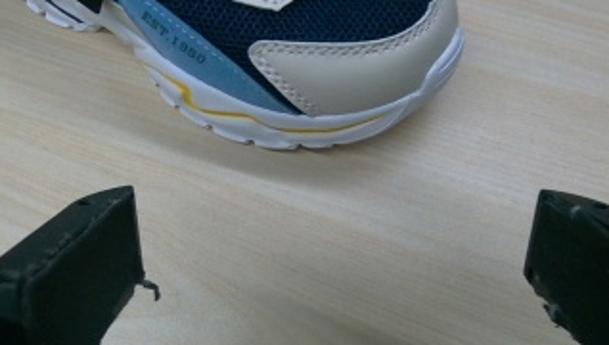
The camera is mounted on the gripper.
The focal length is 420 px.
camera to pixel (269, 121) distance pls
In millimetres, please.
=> 147 mm from the camera.
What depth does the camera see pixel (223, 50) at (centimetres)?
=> 13.1 cm or so.
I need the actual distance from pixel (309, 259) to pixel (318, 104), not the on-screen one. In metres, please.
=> They're about 0.054 m apart.
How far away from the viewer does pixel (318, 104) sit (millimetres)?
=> Somewhere near 136 mm.
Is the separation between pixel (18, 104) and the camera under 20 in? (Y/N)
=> Y
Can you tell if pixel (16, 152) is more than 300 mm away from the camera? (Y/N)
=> N
